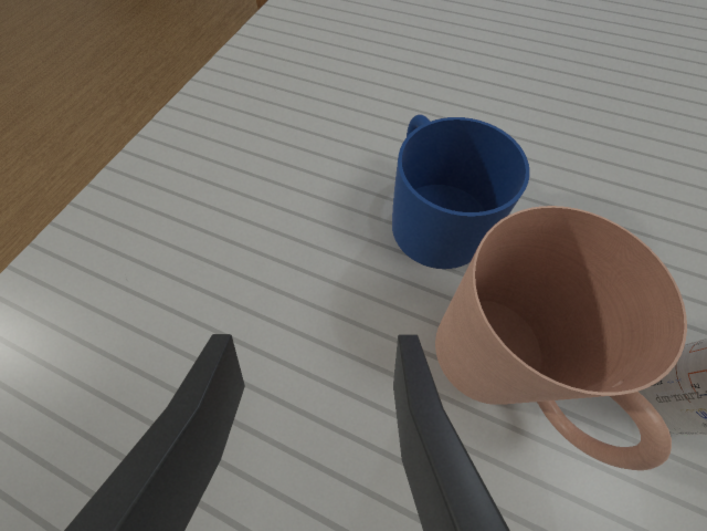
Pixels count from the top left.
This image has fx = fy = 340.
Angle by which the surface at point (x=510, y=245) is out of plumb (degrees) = 3
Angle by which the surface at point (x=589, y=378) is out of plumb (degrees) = 3
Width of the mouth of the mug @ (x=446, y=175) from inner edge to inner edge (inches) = 3.3
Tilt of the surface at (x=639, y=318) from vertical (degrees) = 2
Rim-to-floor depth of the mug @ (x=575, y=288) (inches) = 4.6
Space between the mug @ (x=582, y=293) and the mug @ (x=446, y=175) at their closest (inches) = 1.0
